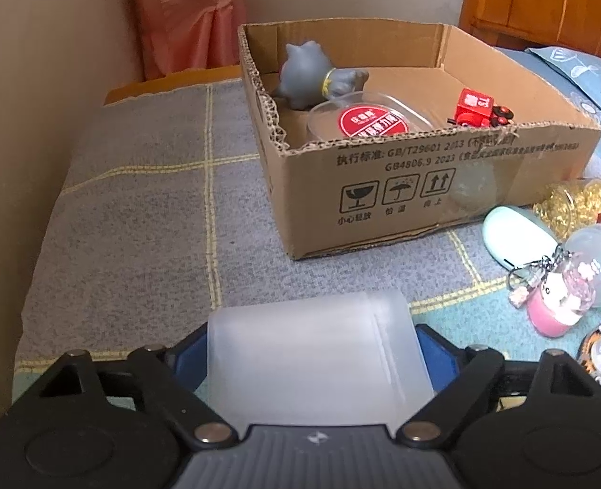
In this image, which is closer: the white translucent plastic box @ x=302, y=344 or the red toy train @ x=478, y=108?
white translucent plastic box

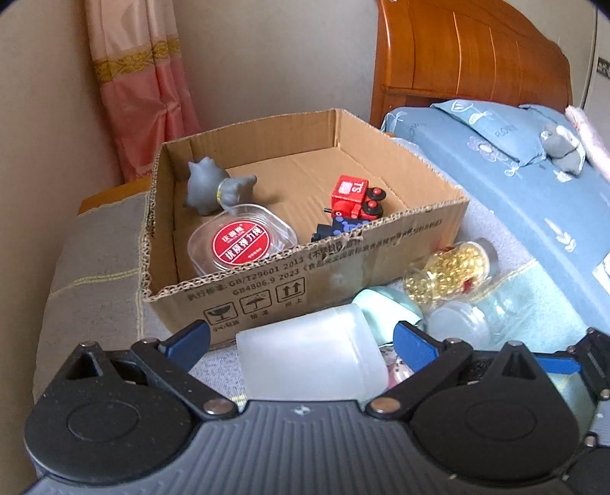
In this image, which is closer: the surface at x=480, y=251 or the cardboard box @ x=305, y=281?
cardboard box @ x=305, y=281

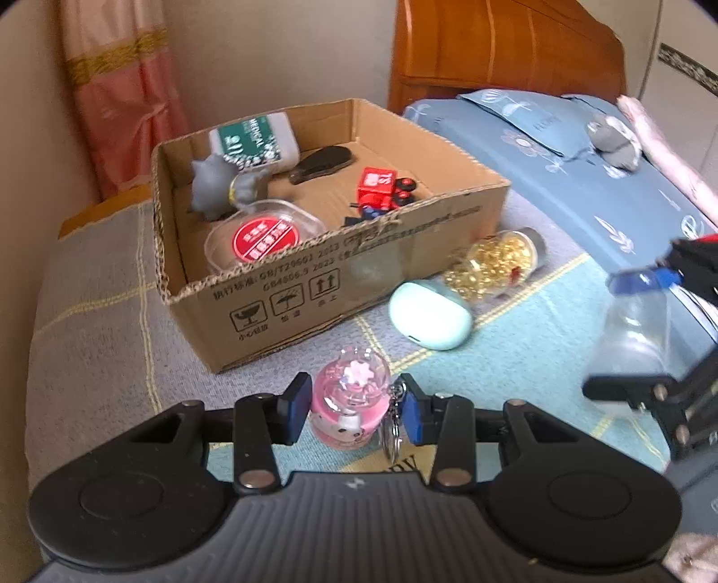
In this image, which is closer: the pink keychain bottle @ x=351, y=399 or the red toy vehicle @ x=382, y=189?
pink keychain bottle

